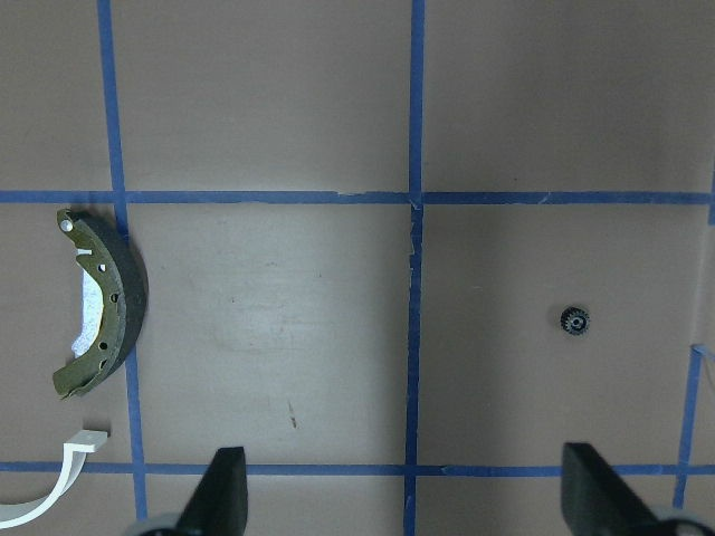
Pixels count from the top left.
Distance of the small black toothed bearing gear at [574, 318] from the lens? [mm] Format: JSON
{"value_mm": 427}
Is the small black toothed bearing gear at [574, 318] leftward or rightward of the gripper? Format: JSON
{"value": "right"}
